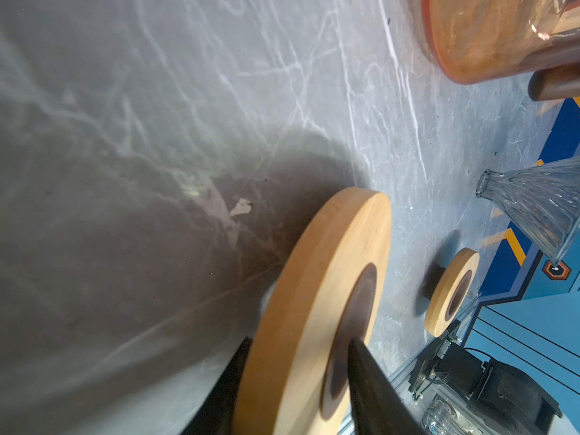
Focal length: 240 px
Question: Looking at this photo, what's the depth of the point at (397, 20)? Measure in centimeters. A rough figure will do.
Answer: 10

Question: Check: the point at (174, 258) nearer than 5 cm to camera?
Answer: No.

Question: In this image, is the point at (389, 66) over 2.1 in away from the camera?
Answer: Yes.

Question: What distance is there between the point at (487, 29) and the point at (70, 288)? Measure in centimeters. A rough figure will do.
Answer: 17

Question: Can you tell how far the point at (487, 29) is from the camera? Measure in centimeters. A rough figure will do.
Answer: 10

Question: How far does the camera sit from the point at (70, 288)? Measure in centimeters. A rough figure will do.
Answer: 6

